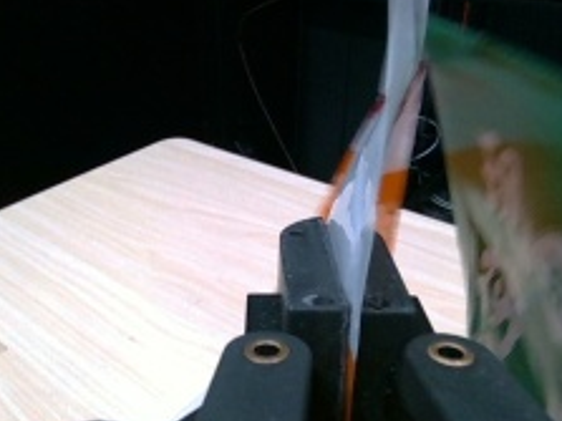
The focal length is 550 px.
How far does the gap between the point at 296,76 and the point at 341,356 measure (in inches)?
55.19

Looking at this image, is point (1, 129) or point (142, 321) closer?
point (142, 321)

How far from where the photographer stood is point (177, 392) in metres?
0.311

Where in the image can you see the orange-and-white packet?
[376, 190]

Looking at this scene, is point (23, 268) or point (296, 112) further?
point (296, 112)

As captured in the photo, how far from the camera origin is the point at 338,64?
133.9 centimetres

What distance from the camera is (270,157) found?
153.2 centimetres

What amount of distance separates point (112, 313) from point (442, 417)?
1.112 feet

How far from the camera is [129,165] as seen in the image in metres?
0.569

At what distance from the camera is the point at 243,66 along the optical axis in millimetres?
1395

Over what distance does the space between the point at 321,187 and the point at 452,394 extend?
1.528 feet

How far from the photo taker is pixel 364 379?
0.079 metres

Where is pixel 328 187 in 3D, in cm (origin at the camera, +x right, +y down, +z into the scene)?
(4.5, -2.1, 52.4)

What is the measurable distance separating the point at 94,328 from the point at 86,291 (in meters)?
0.043

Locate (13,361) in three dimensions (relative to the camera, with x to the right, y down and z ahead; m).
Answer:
(-0.163, 0.093, 0.329)

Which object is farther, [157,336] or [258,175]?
[258,175]

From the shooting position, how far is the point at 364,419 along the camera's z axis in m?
0.080

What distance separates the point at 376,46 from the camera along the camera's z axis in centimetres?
127.4
